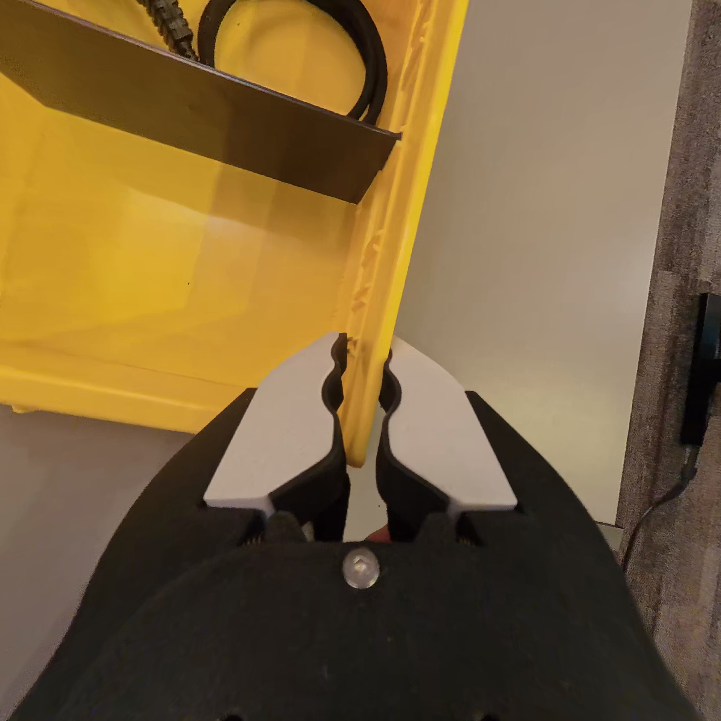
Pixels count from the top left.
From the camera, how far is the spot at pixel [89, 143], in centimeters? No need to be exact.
Roughly 17 cm
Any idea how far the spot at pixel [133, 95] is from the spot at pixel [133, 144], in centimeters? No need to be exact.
Roughly 4 cm
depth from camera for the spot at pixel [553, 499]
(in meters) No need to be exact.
Roughly 0.06 m
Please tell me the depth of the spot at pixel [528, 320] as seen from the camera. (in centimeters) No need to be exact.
Roughly 23 cm
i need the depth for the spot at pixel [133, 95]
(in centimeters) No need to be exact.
Roughly 14 cm
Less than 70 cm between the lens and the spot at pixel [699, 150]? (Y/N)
N
